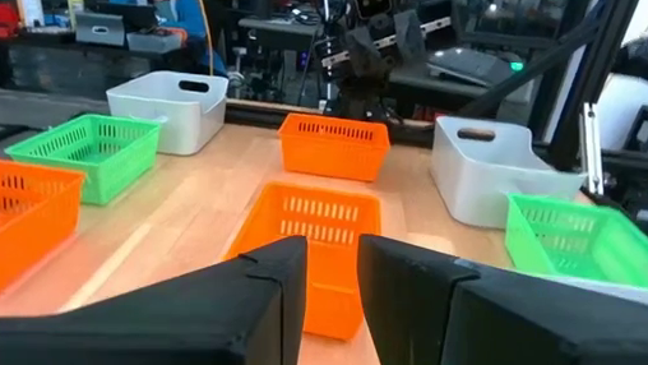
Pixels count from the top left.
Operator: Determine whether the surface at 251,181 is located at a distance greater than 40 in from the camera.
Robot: No.
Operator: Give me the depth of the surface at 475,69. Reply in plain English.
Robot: The distance from the camera to the surface at 475,69 is 95.2 cm.
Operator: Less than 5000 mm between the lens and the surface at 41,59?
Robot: Yes.
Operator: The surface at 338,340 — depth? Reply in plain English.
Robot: Looking through the camera, the surface at 338,340 is about 34.5 cm away.
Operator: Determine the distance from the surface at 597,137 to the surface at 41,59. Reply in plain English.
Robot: Measured in 3D, the distance from the surface at 597,137 to the surface at 41,59 is 376.0 cm.
